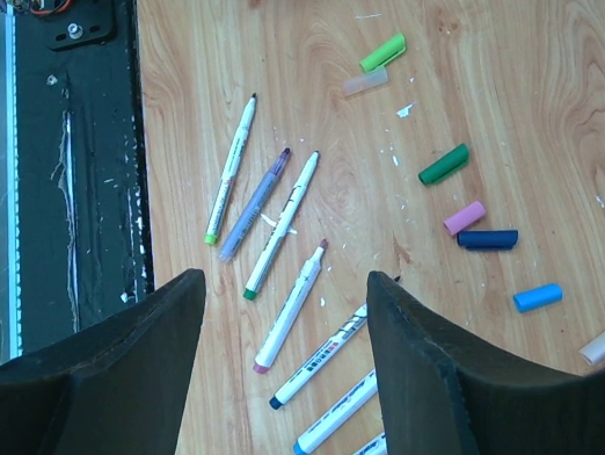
the spot at 225,437 depth (from camera) (centimeters): 34.4
the spot at 456,449 depth (from camera) (centimeters): 6.5
the opened markers at pixel 228,168 depth (from camera) (centimeters): 37.1
the spot at 547,6 depth (from camera) (centimeters): 36.0
